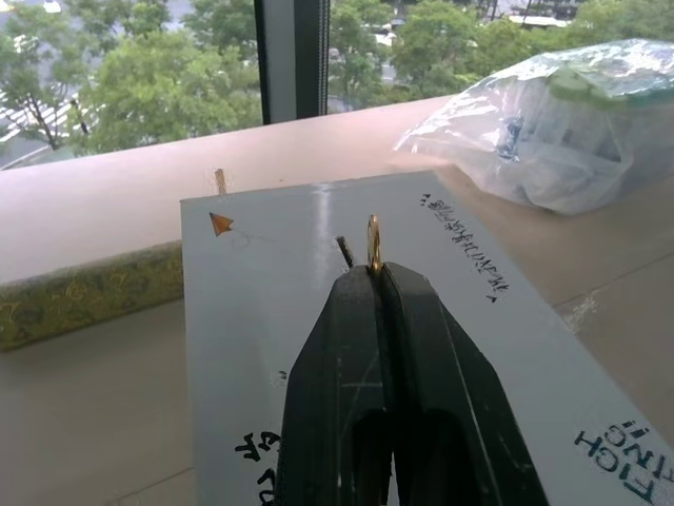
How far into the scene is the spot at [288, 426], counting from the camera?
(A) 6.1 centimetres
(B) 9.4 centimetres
(A) 6.1 centimetres
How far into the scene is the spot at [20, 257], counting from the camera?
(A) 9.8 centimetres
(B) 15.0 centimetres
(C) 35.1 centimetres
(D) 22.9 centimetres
(C) 35.1 centimetres
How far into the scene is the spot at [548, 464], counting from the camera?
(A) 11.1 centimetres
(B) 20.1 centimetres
(A) 11.1 centimetres
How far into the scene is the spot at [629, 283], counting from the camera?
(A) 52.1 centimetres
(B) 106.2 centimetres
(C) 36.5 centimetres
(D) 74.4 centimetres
(C) 36.5 centimetres
